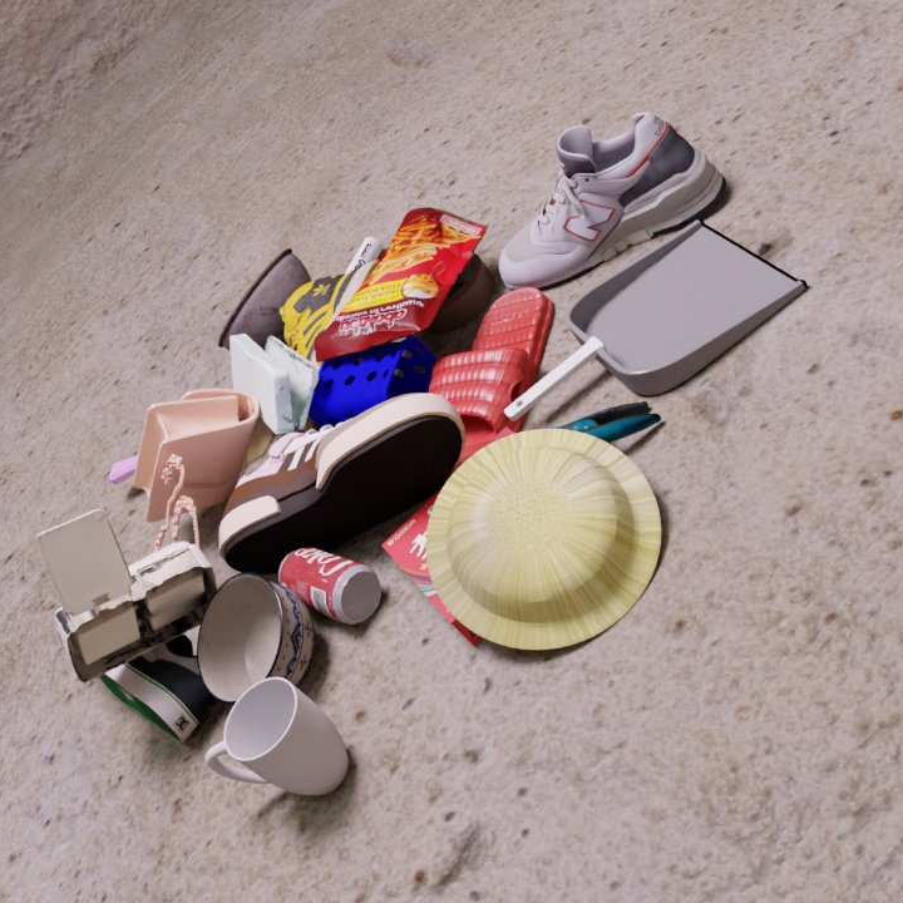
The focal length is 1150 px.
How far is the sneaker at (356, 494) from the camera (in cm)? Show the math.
Edges: (217, 527), (464, 437)
Real size across the view ≈ 24.5 cm
Size in the image = √((464 - 217)² + (527 - 437)²) = 263 px
Depth = focal length × real size / size in the image = 1150 × 24.5 / 263 = 107.1 cm
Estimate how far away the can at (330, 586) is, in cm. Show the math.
Edges: (279, 566), (380, 603)
Real size across the view ≈ 9.7 cm
Size in the image = √((380 - 279)² + (603 - 566)²) = 108 px
Depth = focal length × real size / size in the image = 1150 × 9.7 / 108 = 103.3 cm
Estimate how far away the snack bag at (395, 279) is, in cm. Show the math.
Edges: (433, 209), (321, 362)
Real size across the view ≈ 19.6 cm
Size in the image = √((433 - 321)² + (362 - 209)²) = 190 px
Depth = focal length × real size / size in the image = 1150 × 19.6 / 190 = 118.6 cm
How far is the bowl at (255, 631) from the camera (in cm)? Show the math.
Edges: (233, 575), (233, 703)
Real size across the view ≈ 11.4 cm
Size in the image = 703 - 575 = 128 px
Depth = focal length × real size / size in the image = 1150 × 11.4 / 128 = 102.4 cm
